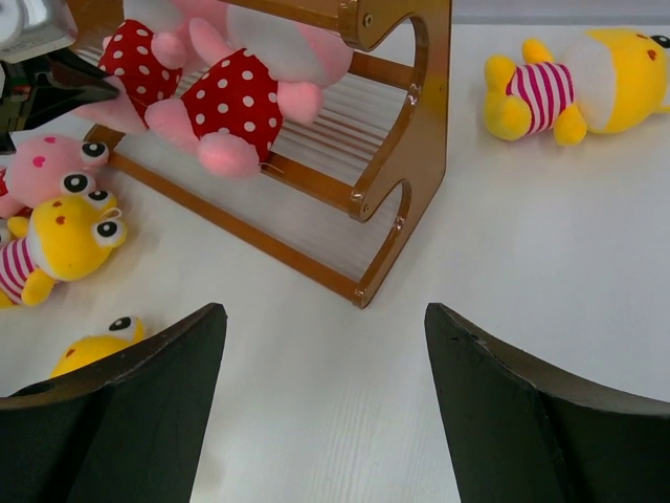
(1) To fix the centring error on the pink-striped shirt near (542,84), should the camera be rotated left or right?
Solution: right
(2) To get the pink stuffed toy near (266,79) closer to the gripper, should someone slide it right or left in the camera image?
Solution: right
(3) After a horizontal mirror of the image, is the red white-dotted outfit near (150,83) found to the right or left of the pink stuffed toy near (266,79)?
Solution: right
